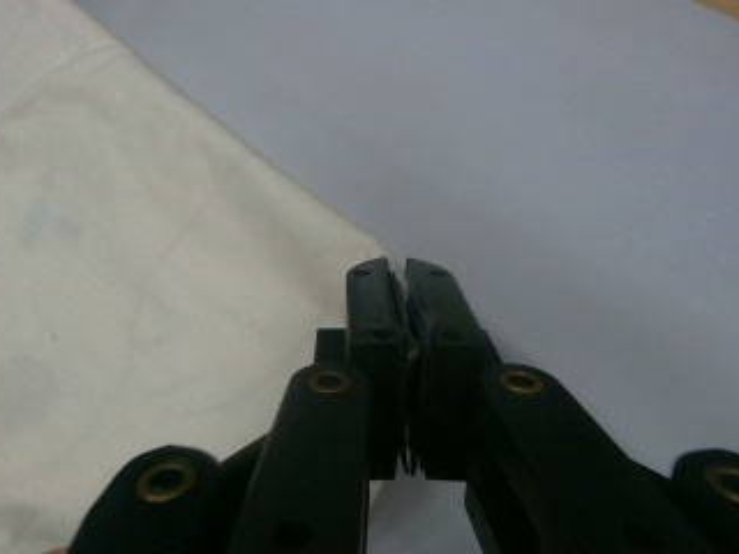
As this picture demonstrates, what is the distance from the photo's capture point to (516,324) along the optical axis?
0.465 feet

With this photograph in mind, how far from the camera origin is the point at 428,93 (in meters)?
0.189

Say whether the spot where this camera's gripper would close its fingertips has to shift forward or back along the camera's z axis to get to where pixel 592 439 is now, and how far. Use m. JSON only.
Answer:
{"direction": "back", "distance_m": 0.052}

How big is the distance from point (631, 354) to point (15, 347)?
174mm

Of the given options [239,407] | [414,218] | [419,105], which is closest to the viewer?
[239,407]

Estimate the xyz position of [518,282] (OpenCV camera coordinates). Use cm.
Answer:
(4.3, 0.2, 14.9)

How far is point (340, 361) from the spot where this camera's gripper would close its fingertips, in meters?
0.033

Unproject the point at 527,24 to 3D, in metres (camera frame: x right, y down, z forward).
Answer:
(0.065, -0.104, 0.208)

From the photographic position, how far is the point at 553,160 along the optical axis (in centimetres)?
17.2

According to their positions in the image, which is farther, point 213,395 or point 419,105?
point 419,105

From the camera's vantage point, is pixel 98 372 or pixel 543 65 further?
pixel 543 65

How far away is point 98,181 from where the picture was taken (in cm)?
16.9

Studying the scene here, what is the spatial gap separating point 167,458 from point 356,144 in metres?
0.137

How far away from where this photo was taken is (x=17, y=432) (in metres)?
0.129

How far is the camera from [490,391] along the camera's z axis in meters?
0.070

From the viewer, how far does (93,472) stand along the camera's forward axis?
4.17 inches

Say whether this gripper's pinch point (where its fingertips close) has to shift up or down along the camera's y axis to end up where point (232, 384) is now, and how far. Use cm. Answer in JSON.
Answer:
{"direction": "down", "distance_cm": 1.9}

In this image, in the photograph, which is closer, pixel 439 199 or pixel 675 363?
pixel 675 363

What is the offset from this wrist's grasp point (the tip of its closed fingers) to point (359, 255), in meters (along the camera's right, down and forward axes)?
(-0.006, -0.012, 0.019)

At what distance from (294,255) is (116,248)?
0.059 meters

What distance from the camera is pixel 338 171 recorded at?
170 millimetres

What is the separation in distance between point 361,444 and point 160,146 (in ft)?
0.497

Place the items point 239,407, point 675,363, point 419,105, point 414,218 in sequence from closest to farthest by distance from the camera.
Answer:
point 239,407
point 675,363
point 414,218
point 419,105

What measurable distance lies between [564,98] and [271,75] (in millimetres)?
111

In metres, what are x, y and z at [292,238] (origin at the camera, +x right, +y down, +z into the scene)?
(-0.022, -0.011, 0.144)

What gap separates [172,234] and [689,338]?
0.152 meters

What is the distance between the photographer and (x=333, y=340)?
0.088 m
